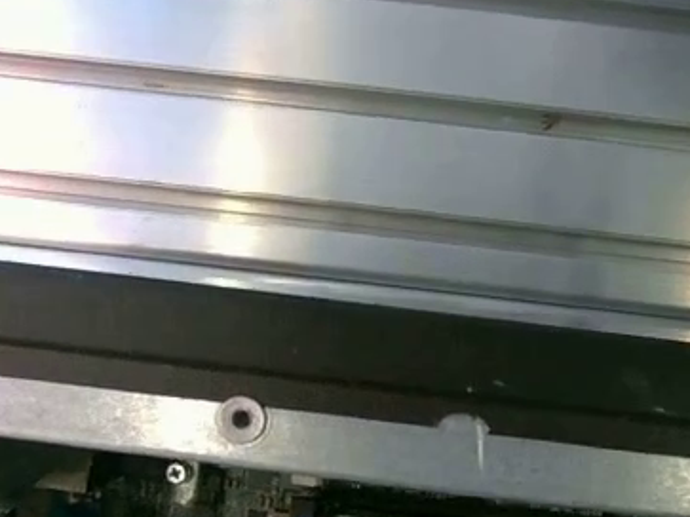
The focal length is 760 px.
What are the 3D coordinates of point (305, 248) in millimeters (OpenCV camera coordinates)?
(-13, -3, 260)

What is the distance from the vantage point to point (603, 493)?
0.248 ft

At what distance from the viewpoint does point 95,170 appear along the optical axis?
25.9cm

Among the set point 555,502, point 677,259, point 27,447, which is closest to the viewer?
point 555,502

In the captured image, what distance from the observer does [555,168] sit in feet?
0.846

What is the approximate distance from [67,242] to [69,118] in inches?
1.61

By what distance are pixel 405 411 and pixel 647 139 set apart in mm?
211

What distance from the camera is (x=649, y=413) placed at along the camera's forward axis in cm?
7.5

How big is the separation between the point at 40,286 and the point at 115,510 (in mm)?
172

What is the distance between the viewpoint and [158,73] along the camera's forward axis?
26.2 centimetres

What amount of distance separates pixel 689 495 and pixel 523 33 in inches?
8.42

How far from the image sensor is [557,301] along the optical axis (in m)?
0.251

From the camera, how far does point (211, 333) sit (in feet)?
0.261

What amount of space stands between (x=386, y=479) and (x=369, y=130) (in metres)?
0.198

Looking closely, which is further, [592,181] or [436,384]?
[592,181]

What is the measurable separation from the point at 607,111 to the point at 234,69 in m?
0.128

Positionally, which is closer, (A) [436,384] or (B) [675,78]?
(A) [436,384]

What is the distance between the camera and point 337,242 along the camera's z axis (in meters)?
0.260

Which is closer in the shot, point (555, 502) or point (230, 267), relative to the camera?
point (555, 502)

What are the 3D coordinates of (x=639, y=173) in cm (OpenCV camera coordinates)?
(10.1, -2.9, 25.5)

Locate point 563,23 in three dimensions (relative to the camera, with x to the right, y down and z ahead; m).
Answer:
(0.075, -0.080, 0.261)

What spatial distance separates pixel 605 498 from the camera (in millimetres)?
76

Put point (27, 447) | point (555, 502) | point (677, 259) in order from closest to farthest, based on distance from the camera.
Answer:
point (555, 502) < point (27, 447) < point (677, 259)
